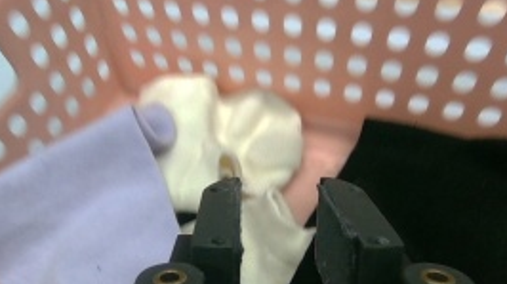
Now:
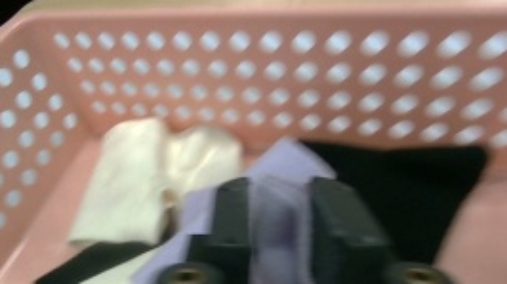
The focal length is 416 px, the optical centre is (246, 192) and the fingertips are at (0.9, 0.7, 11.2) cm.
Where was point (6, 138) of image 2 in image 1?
[35, 77]
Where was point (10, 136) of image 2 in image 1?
[39, 76]
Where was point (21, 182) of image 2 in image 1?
[46, 130]
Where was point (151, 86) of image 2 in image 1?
[205, 39]
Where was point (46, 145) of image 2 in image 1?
[76, 93]
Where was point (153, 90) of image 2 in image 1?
[207, 44]
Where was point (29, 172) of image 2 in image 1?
[55, 121]
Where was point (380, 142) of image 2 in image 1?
[462, 128]
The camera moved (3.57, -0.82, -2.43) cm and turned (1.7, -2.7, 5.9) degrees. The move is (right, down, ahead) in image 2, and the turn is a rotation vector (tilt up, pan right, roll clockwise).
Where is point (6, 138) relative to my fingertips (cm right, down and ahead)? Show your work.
In image 1: (35, 77)
Lens distortion: small
Without the rotation = (35, 77) rotated by (-1.7, 2.7, -5.9) degrees = (51, 113)
Disparity in x = 51 − 6 = 45 px
Pixels from centre = 51 − 246 = -195 px
Depth = (focal length × move right − pixels from centre × move ahead) ÷ disparity = (416 × 3.57 − (-195) × (-2.43)) ÷ 45 = (1485.12 − 473.85) ÷ 45 = 1011.27 ÷ 45 = 22.5 cm
Right of the camera = (x − centre x) × depth ÷ focal length = (6 − 246) × 22.5 ÷ 416 = -13.0 cm
Down from the camera = (y − centre y) × depth ÷ focal length = (138 − 192) × 22.5 ÷ 416 = -2.9 cm
From the fingertips = (right, down, depth) − fingertips = (-13.0, -2.9, 22.5) − (0.9, 0.7, 11.2) = (-13.9, -3.6, 11.3) cm
Between the fingers? no
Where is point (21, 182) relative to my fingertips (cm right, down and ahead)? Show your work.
In image 1: (46, 130)
Lens distortion: small
Without the rotation = (46, 130) rotated by (-1.7, 2.7, -5.9) degrees = (66, 163)
Disparity in x = 66 − 21 = 45 px
Pixels from centre = 66 − 246 = -180 px
Depth = (focal length × move right − pixels from centre × move ahead) ÷ disparity = (416 × 3.57 − (-180) × (-2.43)) ÷ 45 = (1485.12 − 437.4) ÷ 45 = 1047.72 ÷ 45 = 23.3 cm
Right of the camera = (x − centre x) × depth ÷ focal length = (21 − 246) × 23.3 ÷ 416 = -12.6 cm
Down from the camera = (y − centre y) × depth ÷ focal length = (182 − 192) × 23.3 ÷ 416 = -0.6 cm
From the fingertips = (right, down, depth) − fingertips = (-12.6, -0.6, 23.3) − (0.9, 0.7, 11.2) = (-13.5, -1.3, 12.1) cm
Between the fingers? no
